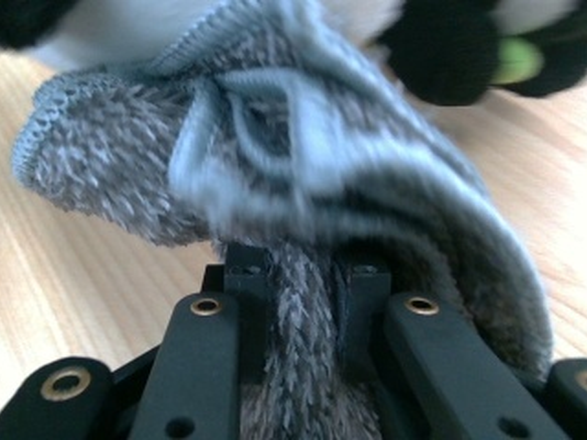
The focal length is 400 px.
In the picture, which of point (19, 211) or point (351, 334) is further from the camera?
point (19, 211)

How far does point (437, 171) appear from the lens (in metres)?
0.077

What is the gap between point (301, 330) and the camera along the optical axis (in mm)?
78

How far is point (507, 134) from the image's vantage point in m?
0.196

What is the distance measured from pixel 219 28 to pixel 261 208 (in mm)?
37

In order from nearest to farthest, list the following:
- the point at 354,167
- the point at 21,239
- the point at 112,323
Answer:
the point at 354,167 → the point at 112,323 → the point at 21,239

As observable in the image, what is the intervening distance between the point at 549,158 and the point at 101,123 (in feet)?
0.619

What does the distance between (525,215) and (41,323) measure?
0.677 ft

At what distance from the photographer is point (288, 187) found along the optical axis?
7.9 cm

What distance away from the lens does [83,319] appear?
0.511ft

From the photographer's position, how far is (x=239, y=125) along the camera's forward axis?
3.21 inches

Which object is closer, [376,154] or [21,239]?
[376,154]

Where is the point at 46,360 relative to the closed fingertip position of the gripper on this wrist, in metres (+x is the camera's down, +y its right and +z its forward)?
(0.047, -0.096, 0.035)

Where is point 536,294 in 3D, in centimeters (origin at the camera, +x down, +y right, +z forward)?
(1.5, 5.0, 8.7)

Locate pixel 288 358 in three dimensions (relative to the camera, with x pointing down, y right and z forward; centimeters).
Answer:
(2.7, -0.1, 7.7)

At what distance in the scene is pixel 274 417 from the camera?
0.075 meters

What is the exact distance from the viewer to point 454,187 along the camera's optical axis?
7.8 cm

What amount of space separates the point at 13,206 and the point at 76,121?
0.142 meters

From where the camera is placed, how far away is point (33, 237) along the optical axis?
17.6cm

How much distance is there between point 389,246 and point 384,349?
0.022 m

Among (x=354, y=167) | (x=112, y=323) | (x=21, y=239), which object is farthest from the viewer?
(x=21, y=239)

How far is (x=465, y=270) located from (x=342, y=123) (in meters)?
0.043

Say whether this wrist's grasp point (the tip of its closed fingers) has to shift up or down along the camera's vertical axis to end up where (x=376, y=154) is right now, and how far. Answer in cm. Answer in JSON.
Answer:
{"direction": "up", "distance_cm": 2.0}

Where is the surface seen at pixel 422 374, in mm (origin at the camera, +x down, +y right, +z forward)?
(22, 18, 59)

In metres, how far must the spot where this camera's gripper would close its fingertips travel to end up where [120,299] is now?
0.088

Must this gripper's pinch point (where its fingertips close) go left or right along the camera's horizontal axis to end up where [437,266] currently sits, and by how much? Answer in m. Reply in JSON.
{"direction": "right", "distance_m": 0.033}

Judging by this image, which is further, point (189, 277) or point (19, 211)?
point (19, 211)
